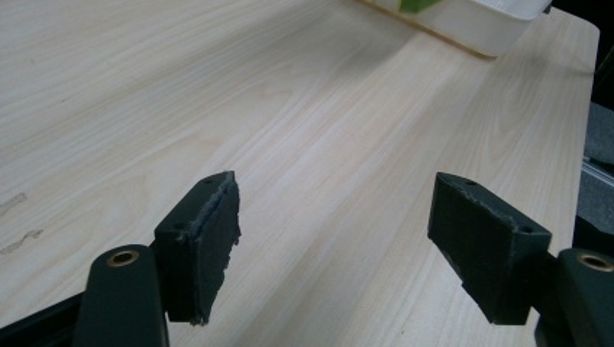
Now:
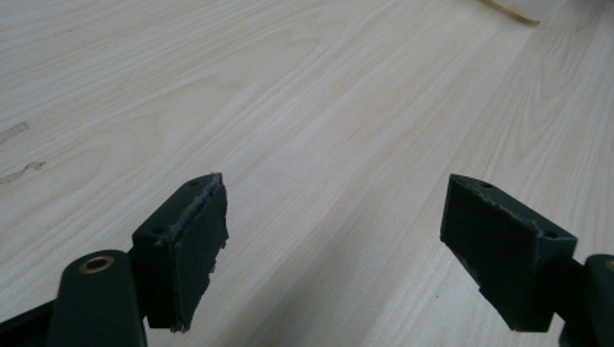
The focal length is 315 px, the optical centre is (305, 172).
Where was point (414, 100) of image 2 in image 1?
[381, 143]
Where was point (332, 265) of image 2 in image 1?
[306, 309]
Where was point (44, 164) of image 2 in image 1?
[41, 232]
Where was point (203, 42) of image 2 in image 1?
[185, 102]
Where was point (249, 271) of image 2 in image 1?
[230, 320]
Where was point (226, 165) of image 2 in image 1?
hidden
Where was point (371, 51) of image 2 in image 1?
[340, 98]
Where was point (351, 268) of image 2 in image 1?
[323, 310]
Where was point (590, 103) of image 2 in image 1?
[544, 132]
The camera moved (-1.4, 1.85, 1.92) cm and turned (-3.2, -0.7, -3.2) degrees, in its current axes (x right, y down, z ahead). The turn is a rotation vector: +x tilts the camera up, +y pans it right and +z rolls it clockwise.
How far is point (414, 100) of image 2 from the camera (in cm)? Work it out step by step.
In image 1: (381, 143)
Lens distortion: small
Without the rotation = (381, 143) rotated by (3.2, 0.7, 3.2) degrees = (388, 129)
Disparity in y = 129 - 100 = 29 px
Pixels from centre = 129 - 172 = -43 px
Depth = (focal length × move down - pixels from centre × move ahead) / disparity = (315 × 1.85 - (-43) × 1.92) / 29 = (582.75 - (-82.56)) / 29 = 665.31 / 29 = 22.9 cm
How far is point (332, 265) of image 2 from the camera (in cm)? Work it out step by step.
In image 1: (306, 309)
Lens distortion: small
Without the rotation = (306, 309) rotated by (3.2, 0.7, 3.2) degrees = (303, 289)
Disparity in x = 303 - 332 = -29 px
Pixels from centre = 303 - 305 = -2 px
Depth = (focal length × move right - pixels from centre × move ahead) / disparity = (315 × (-1.4) - (-2) × 1.92) / (-29) = (-441 - (-3.84)) / (-29) = -437.16 / (-29) = 15.1 cm
